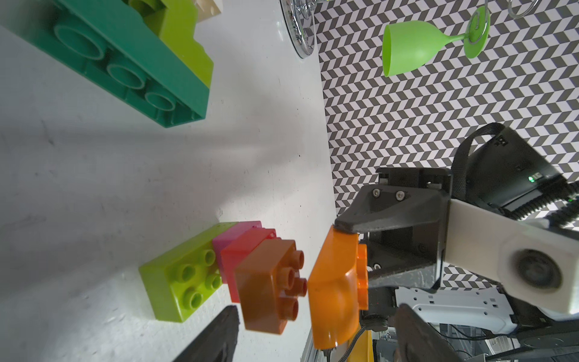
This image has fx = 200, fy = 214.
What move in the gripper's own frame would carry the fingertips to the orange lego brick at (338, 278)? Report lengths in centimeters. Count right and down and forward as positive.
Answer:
(1.3, -2.1, -0.1)
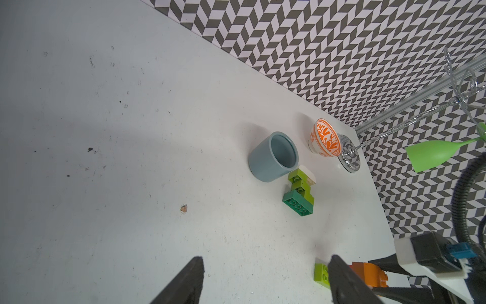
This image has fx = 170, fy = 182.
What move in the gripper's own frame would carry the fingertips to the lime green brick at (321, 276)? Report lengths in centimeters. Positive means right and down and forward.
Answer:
(12.7, 25.5, 14.7)
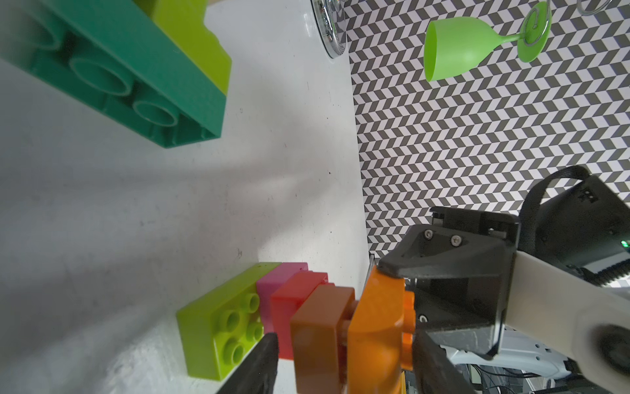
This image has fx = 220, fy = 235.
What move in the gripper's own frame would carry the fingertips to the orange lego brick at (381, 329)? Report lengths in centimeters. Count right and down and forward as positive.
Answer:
(1.7, -1.6, -0.8)
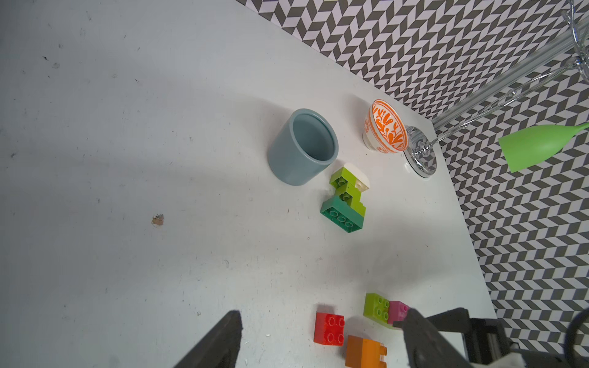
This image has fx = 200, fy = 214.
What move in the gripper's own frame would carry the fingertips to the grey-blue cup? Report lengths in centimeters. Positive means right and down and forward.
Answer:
(0.3, -1.2, 24.3)
